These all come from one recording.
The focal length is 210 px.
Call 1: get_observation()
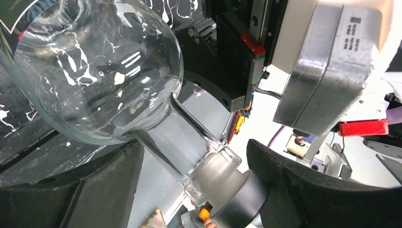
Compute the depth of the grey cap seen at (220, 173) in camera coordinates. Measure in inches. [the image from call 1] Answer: 4.1in
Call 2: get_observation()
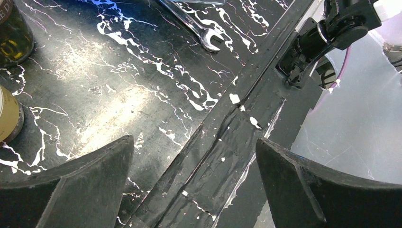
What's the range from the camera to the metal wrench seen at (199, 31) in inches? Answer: 14.3in
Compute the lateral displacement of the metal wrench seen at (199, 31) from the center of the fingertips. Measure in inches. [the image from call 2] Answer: 0.2in right
